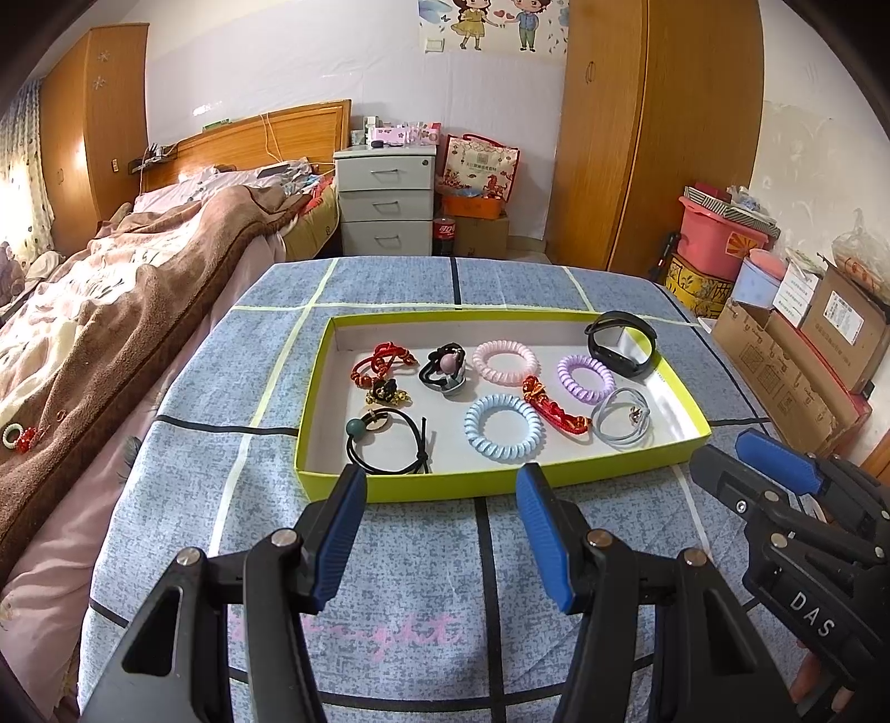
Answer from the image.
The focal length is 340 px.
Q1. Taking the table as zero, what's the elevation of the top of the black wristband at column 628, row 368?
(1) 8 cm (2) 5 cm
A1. (2) 5 cm

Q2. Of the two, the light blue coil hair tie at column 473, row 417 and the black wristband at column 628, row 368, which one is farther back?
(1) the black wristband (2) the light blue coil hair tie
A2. (1) the black wristband

